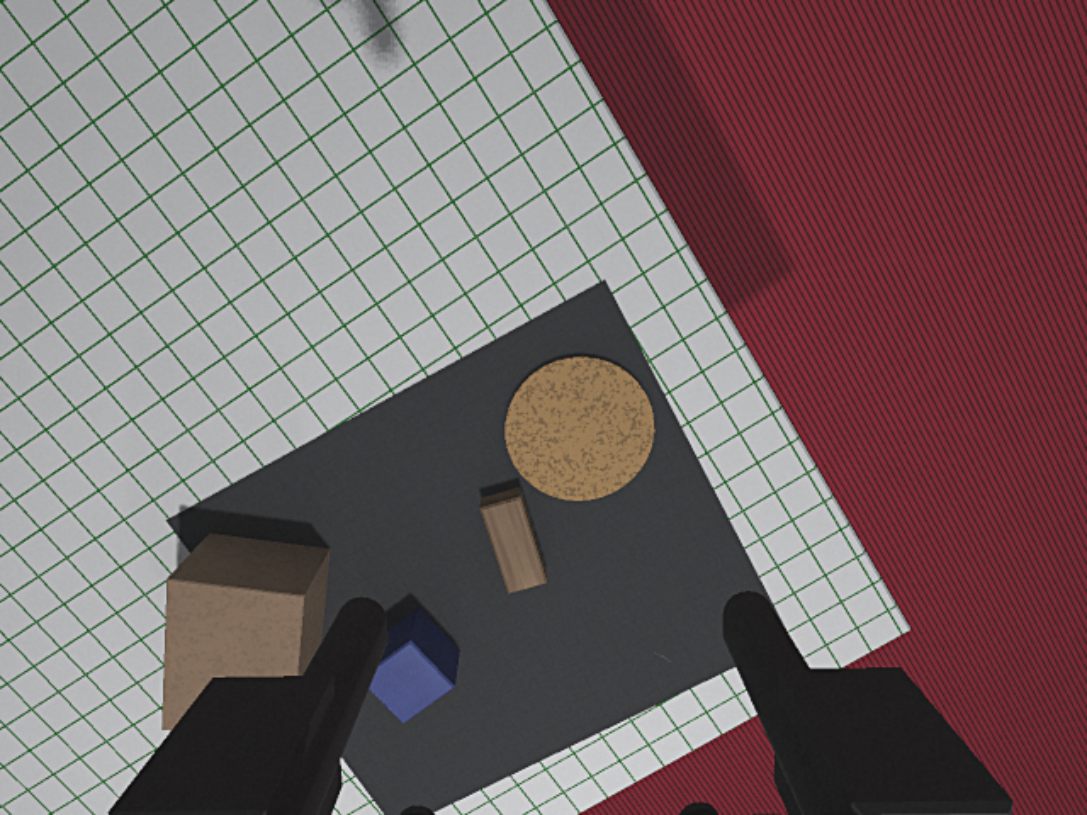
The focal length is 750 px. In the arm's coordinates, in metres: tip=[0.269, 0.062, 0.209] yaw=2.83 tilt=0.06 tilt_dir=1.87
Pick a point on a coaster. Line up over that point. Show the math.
Coaster: pixel (580, 428)
Spot straight below the gripper: (532, 362)
Error right in the picture ≈ 0.028 m
Error up in the picture ≈ -0.040 m
Picture right, in the arm's axes = (cos(yaw), sin(yaw)) = (cos(2.83), sin(2.83)) = (-0.952, 0.307)
Picture up, in the arm's axes = (-sin(yaw), cos(yaw)) = (-0.307, -0.952)
Move = error right * picture right + error up * picture up = 0.028 * (-0.952, 0.307) + (-0.040) * (-0.307, -0.952) = (-0.014, 0.047) m
Goal = tip + move = (0.269, 0.062) + (-0.014, 0.047) = (0.255, 0.109) m
Distance to move = sqrt((-0.014)^2 + 0.047^2) = 0.049 m
Lined up before the move (within 0.02 m)? 0.049 >= 0.02, so no
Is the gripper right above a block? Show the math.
Block: pixel (513, 540)
Spot straight below the gripper: (532, 362)
Error right in the picture ≈ -0.014 m
Error up in the picture ≈ -0.105 m
Picture right, in the arm's axes = (cos(yaw), sin(yaw)) = (cos(2.83), sin(2.83)) = (-0.952, 0.307)
Picture up, in the arm's axes = (-sin(yaw), cos(yaw)) = (-0.307, -0.952)
Move = error right * picture right + error up * picture up = -0.014 * (-0.952, 0.307) + (-0.105) * (-0.307, -0.952) = (0.046, 0.096) m
Goal = tip + move = (0.269, 0.062) + (0.046, 0.096) = (0.315, 0.158) m
Distance to move = sqrt(0.046^2 + 0.096^2) = 0.106 m
Lined up (within 0.02 m)? 0.106 >= 0.02, so no
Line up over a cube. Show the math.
Cube: pixel (415, 666)
Spot straight below the gripper: (532, 362)
Error right in the picture ≈ -0.075 m
Error up in the picture ≈ -0.174 m
Picture right, in the arm's axes = (cos(yaw), sin(yaw)) = (cos(2.83), sin(2.83)) = (-0.952, 0.307)
Picture up, in the arm's axes = (-sin(yaw), cos(yaw)) = (-0.307, -0.952)
Move = error right * picture right + error up * picture up = -0.075 * (-0.952, 0.307) + (-0.174) * (-0.307, -0.952) = (0.125, 0.143) m
Goal = tip + move = (0.269, 0.062) + (0.125, 0.143) = (0.394, 0.205) m
Distance to move = sqrt(0.125^2 + 0.143^2) = 0.190 m
Lined up before the move (within 0.02 m)? 0.190 >= 0.02, so no
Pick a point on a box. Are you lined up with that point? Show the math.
Box: pixel (240, 615)
Spot straight below the gripper: (532, 362)
Error right in the picture ≈ -0.165 m
Error up in the picture ≈ -0.126 m
Picture right, in the arm's axes = (cos(yaw), sin(yaw)) = (cos(2.83), sin(2.83)) = (-0.952, 0.307)
Picture up, in the arm's axes = (-sin(yaw), cos(yaw)) = (-0.307, -0.952)
Move = error right * picture right + error up * picture up = -0.165 * (-0.952, 0.307) + (-0.126) * (-0.307, -0.952) = (0.196, 0.069) m
Goal = tip + move = (0.269, 0.062) + (0.196, 0.069) = (0.465, 0.131) m
Distance to move = sqrt(0.196^2 + 0.069^2) = 0.208 m
Lined up (within 0.02 m)? 0.208 >= 0.02, so no
